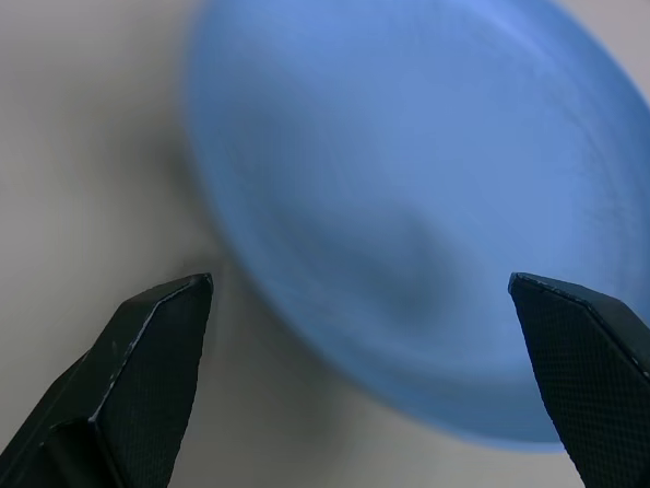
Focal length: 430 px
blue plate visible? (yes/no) Yes.
